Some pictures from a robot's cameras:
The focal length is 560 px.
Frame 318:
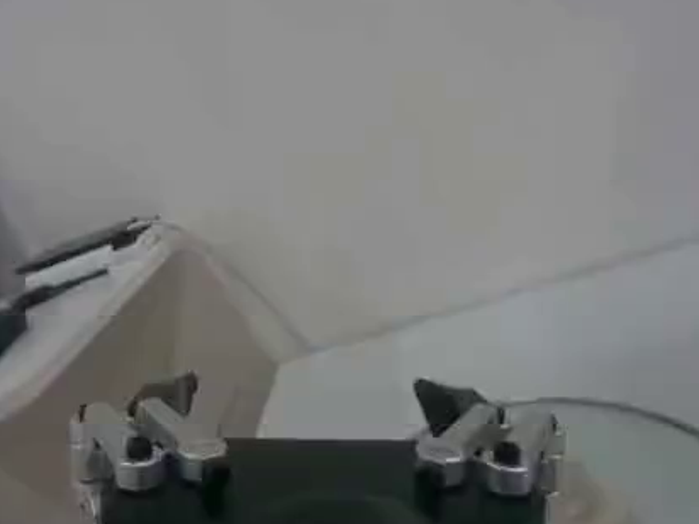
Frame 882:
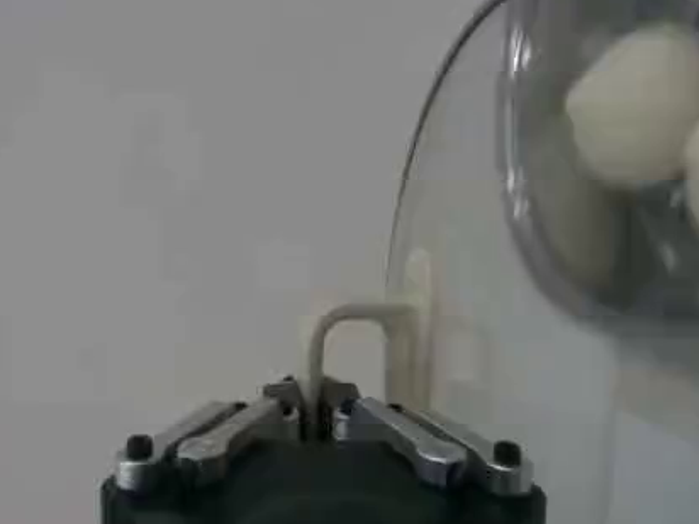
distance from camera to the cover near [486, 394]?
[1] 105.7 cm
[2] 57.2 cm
[2]
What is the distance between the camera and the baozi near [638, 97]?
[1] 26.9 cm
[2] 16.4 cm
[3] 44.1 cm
[1]
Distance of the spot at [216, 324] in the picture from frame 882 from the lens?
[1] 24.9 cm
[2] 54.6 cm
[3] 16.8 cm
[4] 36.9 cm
[2]
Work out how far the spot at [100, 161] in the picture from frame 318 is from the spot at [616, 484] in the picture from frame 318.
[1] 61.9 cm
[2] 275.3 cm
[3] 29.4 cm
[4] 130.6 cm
[1]
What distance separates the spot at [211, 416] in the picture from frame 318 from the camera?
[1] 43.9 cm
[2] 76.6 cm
[2]
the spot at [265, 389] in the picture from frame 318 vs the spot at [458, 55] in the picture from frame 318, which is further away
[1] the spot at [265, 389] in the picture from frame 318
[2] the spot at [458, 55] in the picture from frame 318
[1]
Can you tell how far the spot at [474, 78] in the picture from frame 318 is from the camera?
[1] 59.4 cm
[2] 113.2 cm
[1]
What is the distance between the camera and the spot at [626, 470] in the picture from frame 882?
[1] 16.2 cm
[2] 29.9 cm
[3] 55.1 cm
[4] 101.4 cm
[3]
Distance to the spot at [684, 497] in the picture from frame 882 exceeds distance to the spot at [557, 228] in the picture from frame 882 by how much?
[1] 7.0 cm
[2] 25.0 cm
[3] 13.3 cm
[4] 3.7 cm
[3]
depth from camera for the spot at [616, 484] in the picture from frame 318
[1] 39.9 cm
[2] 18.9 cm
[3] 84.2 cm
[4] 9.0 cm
[1]
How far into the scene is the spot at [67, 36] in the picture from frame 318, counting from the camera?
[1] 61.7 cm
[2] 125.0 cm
[1]
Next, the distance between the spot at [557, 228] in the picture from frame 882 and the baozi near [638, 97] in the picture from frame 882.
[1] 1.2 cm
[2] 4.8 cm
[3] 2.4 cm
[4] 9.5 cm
[4]
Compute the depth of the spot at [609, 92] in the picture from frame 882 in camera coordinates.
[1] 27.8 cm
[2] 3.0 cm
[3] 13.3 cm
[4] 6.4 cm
[1]
